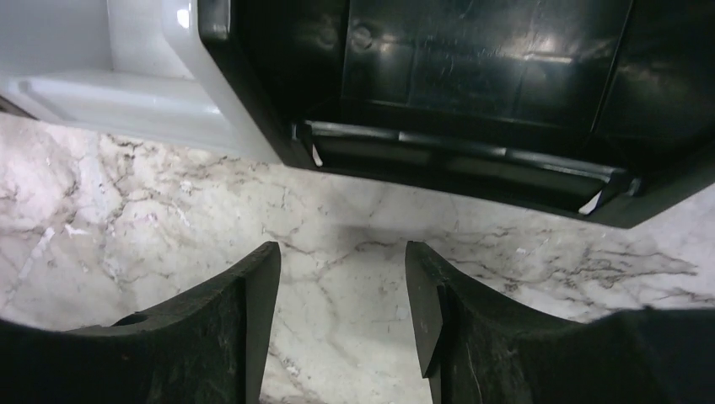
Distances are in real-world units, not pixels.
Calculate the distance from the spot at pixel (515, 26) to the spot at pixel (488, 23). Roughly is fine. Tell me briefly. Close to 9 millimetres.
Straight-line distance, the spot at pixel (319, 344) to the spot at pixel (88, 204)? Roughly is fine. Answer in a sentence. That's roughly 162 millimetres.
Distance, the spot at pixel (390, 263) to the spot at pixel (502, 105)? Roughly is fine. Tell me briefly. 85 millimetres or so.
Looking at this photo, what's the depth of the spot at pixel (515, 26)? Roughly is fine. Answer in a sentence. It's roughly 128 millimetres from the lens.
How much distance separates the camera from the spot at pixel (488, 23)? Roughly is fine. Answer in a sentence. That's 129 millimetres.
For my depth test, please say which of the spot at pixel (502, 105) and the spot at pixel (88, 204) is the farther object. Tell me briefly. The spot at pixel (88, 204), I'd say.
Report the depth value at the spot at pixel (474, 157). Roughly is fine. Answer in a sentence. It's about 102 millimetres away.
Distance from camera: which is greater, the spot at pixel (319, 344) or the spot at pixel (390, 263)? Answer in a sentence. The farther one is the spot at pixel (319, 344).
